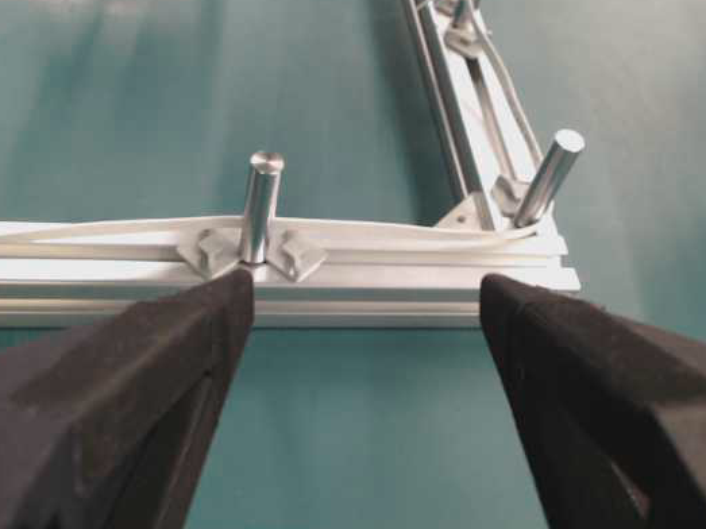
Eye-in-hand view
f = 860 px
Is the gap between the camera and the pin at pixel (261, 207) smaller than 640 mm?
yes
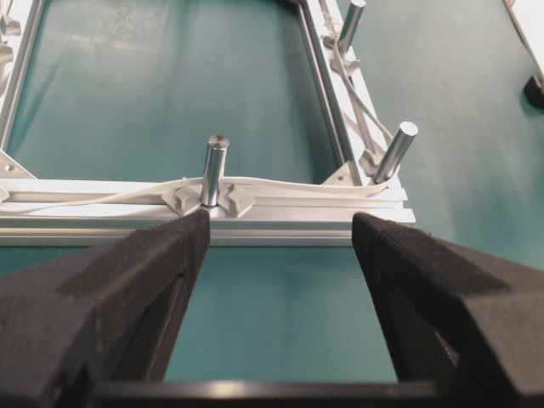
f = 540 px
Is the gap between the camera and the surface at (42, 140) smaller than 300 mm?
no
